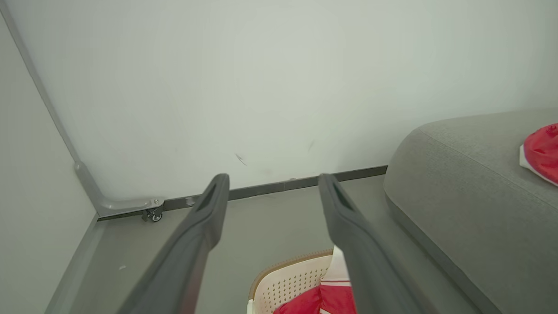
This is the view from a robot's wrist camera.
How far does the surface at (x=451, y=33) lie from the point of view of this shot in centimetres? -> 75.6 centimeters or so.
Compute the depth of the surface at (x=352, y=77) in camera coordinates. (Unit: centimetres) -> The depth is 76.0 centimeters.
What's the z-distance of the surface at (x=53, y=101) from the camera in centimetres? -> About 58.9 centimeters.
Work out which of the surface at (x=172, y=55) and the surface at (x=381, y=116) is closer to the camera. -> That's the surface at (x=172, y=55).
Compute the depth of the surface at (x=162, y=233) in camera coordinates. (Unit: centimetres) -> Close to 75.2 centimeters.
